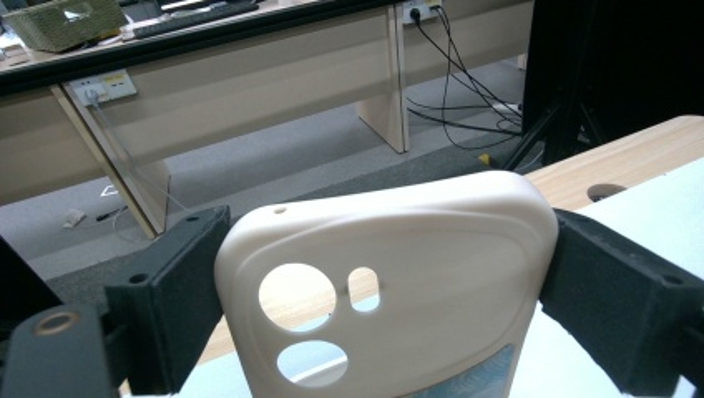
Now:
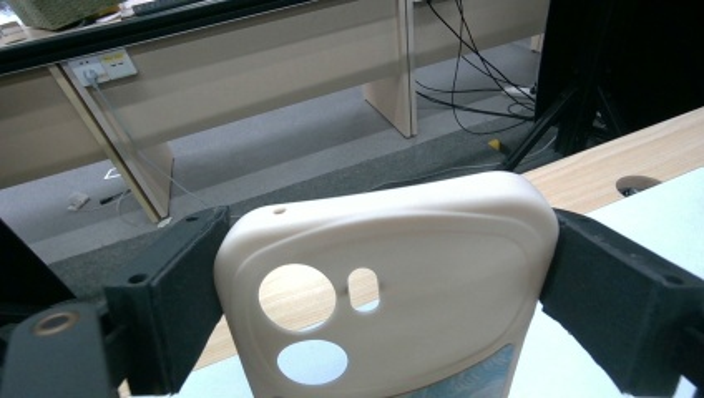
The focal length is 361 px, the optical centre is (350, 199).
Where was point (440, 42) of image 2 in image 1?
[430, 61]
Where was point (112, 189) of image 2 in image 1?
[108, 206]
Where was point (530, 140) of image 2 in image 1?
[518, 154]
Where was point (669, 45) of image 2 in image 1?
[644, 64]
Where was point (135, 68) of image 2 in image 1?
[135, 88]
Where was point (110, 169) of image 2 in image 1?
[107, 186]
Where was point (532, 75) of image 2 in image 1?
[518, 92]
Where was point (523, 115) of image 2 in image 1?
[511, 130]
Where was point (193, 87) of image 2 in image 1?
[191, 105]
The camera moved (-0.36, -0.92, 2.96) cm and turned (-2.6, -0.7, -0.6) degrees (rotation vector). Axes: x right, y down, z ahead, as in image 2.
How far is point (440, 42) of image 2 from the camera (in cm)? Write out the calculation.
In image 1: (430, 61)
Lens distortion: small
With the camera's turn undone = (430, 61) rotated by (2.6, 0.7, 0.6) degrees = (438, 42)
Parallax in x = 438 - 440 = -2 px, too small to triangulate
Depth by eye: about 153.7 cm
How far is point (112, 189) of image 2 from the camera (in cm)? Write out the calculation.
In image 1: (108, 206)
Lens distortion: small
With the camera's turn undone = (108, 206) rotated by (2.6, 0.7, 0.6) degrees = (114, 187)
Parallax in x = 114 - 112 = 2 px, too small to triangulate
Depth by eye: about 181.0 cm
